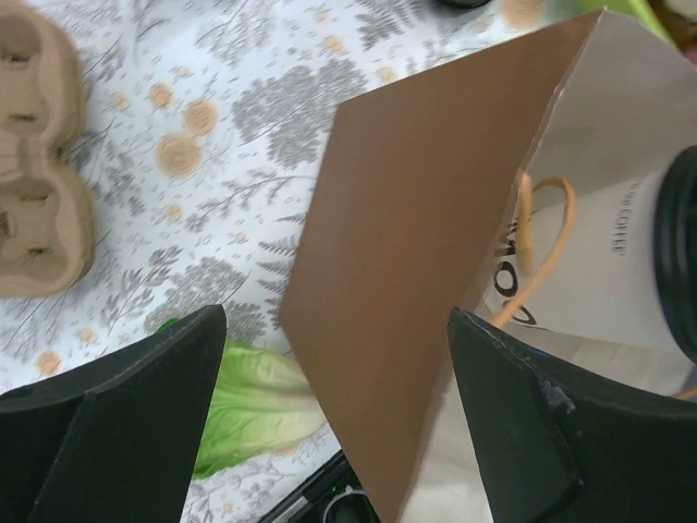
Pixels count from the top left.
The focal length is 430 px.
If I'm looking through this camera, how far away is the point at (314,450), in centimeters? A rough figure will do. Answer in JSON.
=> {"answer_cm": 46}
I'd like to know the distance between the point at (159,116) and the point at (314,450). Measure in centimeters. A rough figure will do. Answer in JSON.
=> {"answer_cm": 37}
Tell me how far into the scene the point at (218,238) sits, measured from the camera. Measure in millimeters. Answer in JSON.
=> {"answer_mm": 412}
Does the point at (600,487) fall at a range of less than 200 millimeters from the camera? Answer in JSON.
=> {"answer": true}
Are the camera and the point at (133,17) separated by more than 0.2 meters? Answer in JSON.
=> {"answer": true}
